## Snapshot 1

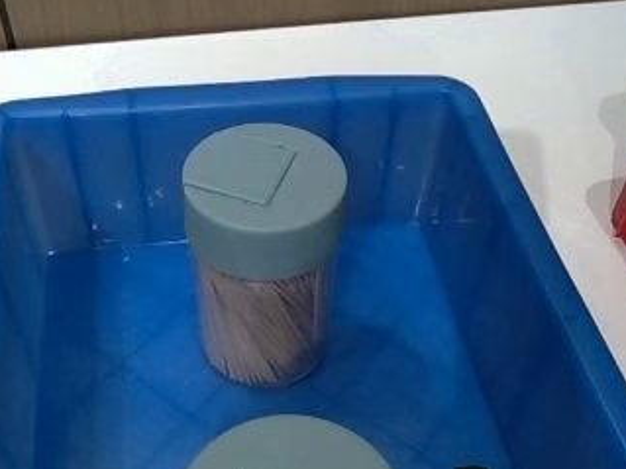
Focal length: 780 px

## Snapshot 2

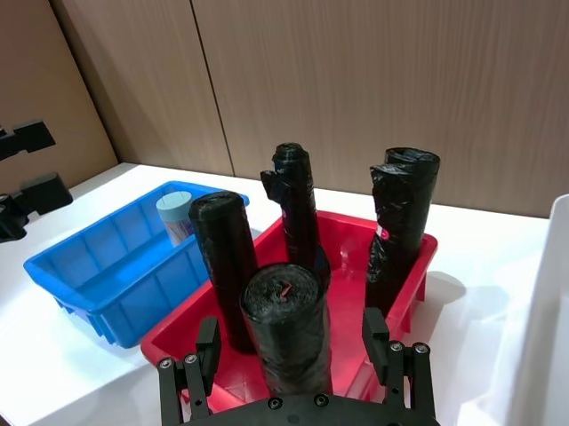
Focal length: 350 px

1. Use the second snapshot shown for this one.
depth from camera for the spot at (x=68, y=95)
Approximately 77.1 centimetres
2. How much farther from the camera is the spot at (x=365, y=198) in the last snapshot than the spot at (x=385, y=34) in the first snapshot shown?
12.7 centimetres
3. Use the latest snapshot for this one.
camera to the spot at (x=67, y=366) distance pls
Approximately 36.9 centimetres
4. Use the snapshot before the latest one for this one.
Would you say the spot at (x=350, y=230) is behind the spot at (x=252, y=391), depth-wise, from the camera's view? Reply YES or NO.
YES
